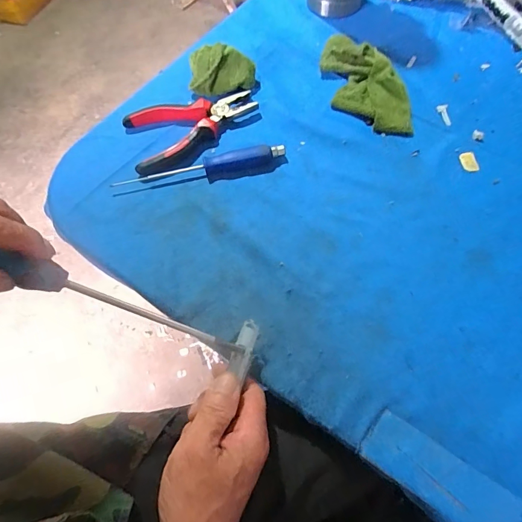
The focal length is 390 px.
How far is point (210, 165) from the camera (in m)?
0.420
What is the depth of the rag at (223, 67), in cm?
47.7
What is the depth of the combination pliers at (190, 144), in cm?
44.8
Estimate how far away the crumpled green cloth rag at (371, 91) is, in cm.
47.9
